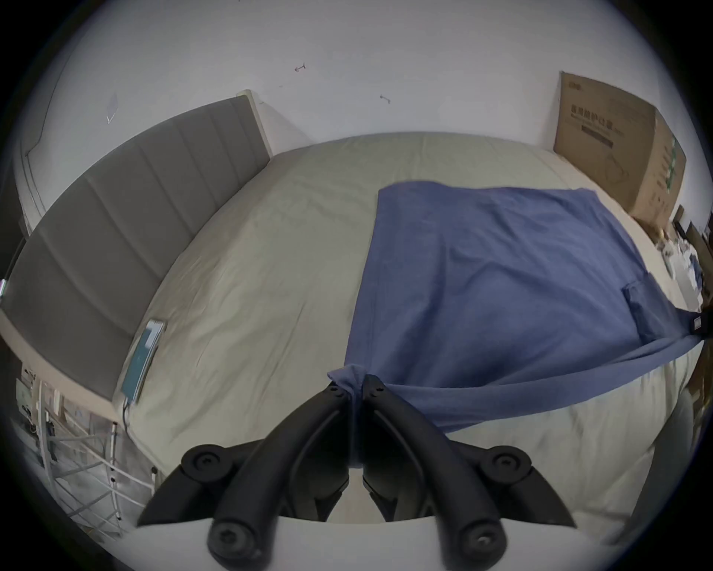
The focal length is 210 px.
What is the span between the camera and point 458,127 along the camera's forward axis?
0.709 m

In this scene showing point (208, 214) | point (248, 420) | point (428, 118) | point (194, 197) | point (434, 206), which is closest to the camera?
point (248, 420)

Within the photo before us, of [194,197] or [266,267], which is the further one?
[194,197]

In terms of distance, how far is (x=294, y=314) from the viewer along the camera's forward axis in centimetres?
24.6

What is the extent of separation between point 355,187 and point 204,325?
0.394m

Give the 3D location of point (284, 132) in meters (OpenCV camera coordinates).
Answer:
(-0.348, -0.735, 0.798)

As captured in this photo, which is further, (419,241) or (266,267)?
(266,267)

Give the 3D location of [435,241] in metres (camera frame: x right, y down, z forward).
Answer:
(0.100, -0.058, 0.255)

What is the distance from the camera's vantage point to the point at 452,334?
0.181 m

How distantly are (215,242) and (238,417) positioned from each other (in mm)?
387

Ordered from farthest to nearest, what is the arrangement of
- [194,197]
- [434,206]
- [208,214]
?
[208,214] → [194,197] → [434,206]

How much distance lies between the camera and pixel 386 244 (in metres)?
0.277

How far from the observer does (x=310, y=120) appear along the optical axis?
755 mm

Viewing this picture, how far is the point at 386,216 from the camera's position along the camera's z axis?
1.035 feet

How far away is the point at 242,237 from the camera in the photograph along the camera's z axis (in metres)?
0.385

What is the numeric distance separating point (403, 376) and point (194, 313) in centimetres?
32.8

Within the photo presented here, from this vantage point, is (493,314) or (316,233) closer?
(493,314)

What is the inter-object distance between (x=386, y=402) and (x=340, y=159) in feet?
2.214

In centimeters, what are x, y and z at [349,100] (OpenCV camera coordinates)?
(-3.2, -80.4, 68.1)

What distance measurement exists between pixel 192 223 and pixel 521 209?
2.520 ft

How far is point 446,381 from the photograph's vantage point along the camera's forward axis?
152 mm

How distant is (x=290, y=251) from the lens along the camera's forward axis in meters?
0.324

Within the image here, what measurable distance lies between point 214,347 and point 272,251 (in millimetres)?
179
